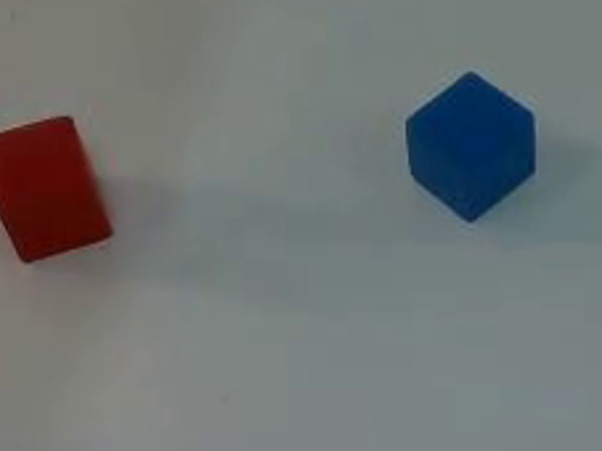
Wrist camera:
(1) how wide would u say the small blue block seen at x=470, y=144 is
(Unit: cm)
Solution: 4.1 cm
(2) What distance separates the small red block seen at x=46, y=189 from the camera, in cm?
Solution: 48.1 cm
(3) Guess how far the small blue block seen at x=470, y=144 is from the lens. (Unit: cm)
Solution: 48.7 cm
